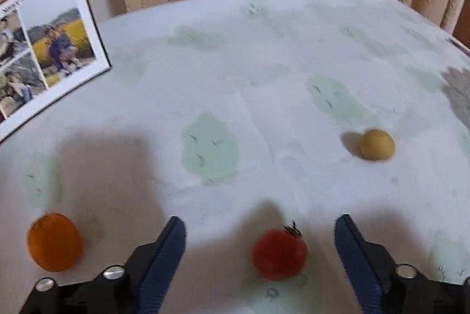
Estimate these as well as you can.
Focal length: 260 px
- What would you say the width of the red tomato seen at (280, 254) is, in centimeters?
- 3 cm.
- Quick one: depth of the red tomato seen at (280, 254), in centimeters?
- 12 cm.
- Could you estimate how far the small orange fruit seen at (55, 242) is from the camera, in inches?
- 4 in.
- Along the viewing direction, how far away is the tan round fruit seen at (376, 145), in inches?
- 7 in.
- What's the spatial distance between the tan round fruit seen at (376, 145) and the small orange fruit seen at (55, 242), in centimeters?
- 22 cm.
